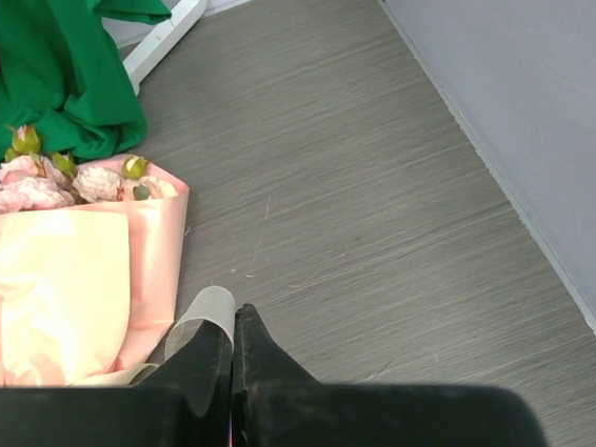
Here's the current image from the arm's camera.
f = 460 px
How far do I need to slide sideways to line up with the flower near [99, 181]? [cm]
left by 14.3
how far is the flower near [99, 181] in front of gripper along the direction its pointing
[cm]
28.3
